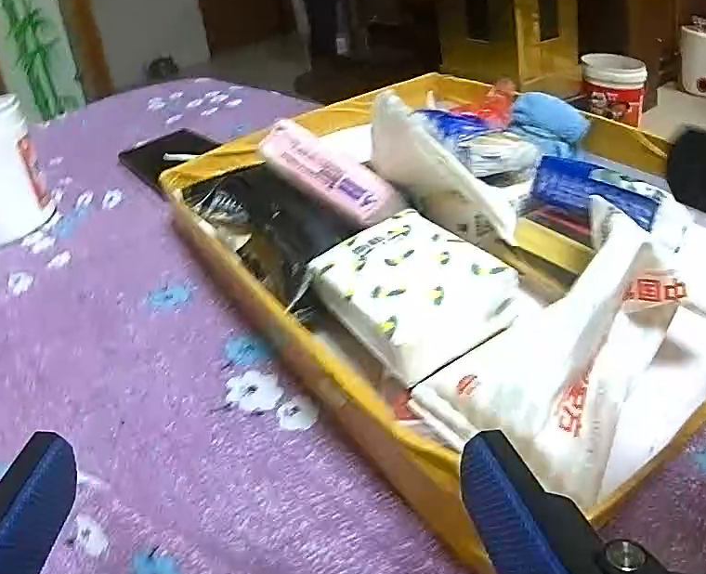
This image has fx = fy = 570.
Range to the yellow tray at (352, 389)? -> I'd estimate 0.173 m.
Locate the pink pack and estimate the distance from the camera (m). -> (329, 167), 0.265 m
